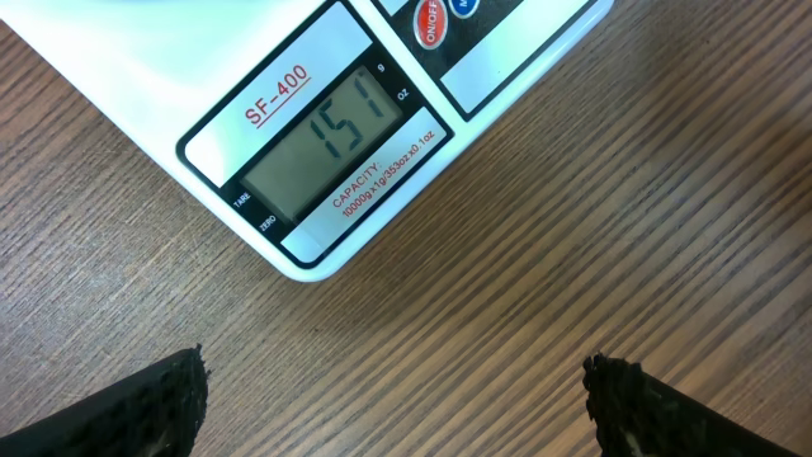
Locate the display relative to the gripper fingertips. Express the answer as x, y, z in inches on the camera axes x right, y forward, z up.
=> (-0.6, 1.3, 2.7)
